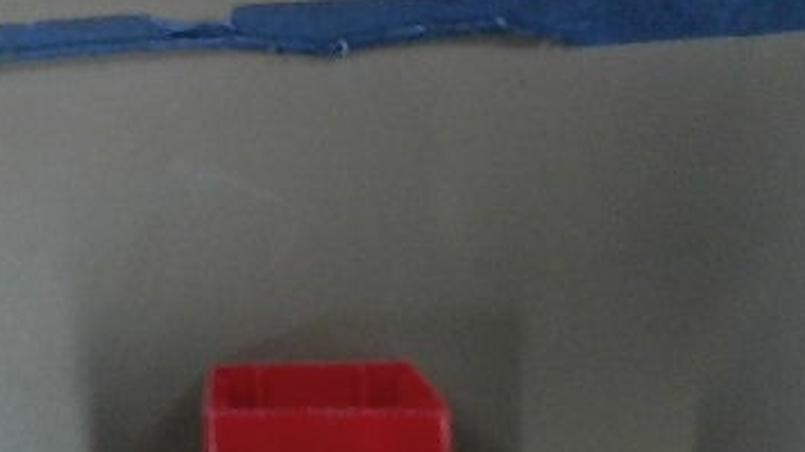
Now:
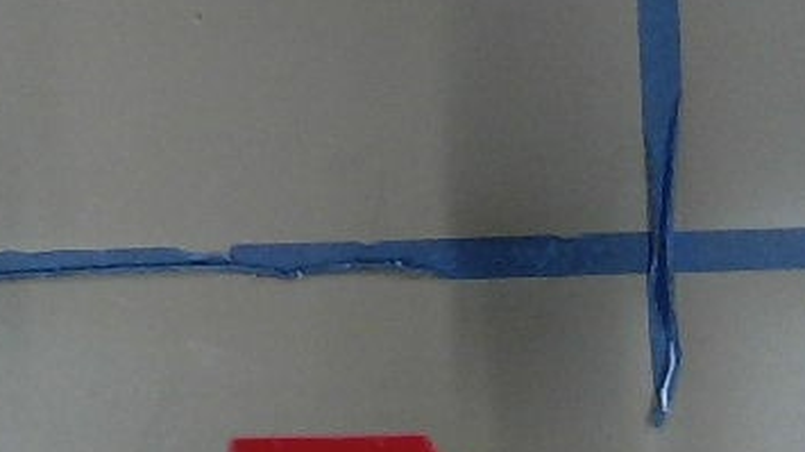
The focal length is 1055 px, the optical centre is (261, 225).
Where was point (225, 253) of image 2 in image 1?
[225, 18]
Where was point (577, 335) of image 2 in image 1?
[783, 126]
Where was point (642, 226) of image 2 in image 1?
out of view
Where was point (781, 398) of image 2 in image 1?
out of view
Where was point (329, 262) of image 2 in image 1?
[390, 26]
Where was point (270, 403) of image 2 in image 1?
[307, 253]
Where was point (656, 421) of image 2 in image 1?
out of view
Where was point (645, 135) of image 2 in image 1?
out of view
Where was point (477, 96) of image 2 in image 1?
out of view
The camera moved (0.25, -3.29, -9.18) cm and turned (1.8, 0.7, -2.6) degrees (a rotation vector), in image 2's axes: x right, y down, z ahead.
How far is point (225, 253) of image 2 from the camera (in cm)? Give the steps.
Match in image 1: (225, 18)
Lens distortion: small
Corrected for the turn = (225, 18) rotated by (-1.8, -0.7, 2.6) degrees = (221, 50)
Shift in y = 50 − 253 = -203 px
Pixels from centre = 50 − 225 = -175 px
Depth = (focal length × move down − pixels from centre × move ahead) ÷ shift = (1055 × (-3.29) − (-175) × (-9.18)) ÷ (-203) = (-3470.95 − 1606.5) ÷ (-203) = -5077.45 ÷ (-203) = 25.0 cm
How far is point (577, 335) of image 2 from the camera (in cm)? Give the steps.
Match in image 1: (783, 126)
Lens distortion: small
Corrected for the turn = (783, 126) rotated by (-1.8, -0.7, 2.6) degrees = (769, 183)
Shift in x = 769 − 577 = 192 px
Pixels from centre = 769 − 261 = 508 px
Depth = (focal length × move right − pixels from centre × move ahead) ÷ shift = (1055 × 0.25 − 508 × (-9.18)) ÷ 192 = (263.75 − (-4663.44)) ÷ 192 = 4927.19 ÷ 192 = 25.7 cm
